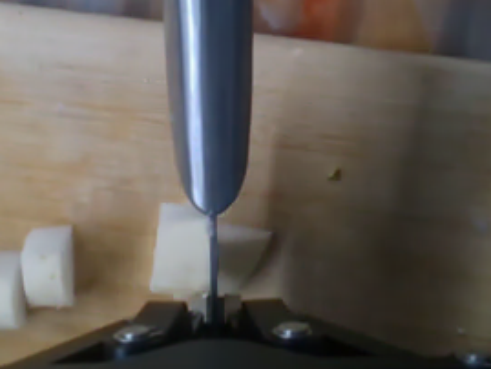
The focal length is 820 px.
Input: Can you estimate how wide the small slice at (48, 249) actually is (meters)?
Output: 0.016 m.
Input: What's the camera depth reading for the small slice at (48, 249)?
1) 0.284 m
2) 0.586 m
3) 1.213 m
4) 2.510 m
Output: 1) 0.284 m
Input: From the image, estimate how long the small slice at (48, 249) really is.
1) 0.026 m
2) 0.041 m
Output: 1) 0.026 m
